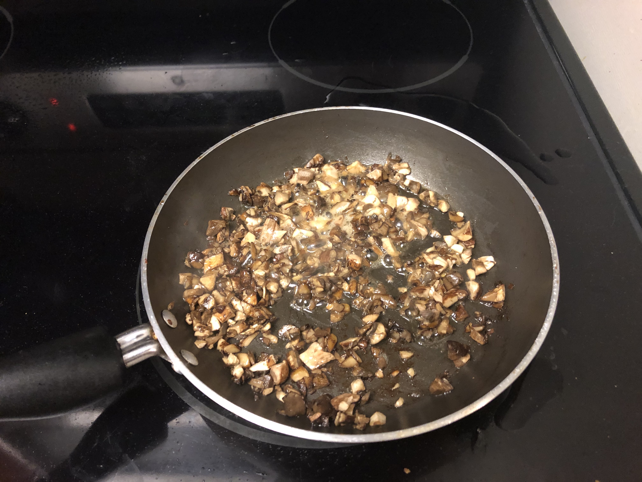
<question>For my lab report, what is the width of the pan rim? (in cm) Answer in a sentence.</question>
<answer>Edge to edge, the pan rim spans 25.0 centimetres.</answer>
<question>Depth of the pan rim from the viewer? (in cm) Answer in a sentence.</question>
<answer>The estimated depth of the pan rim from the camera is 30.0 centimetres.</answer>
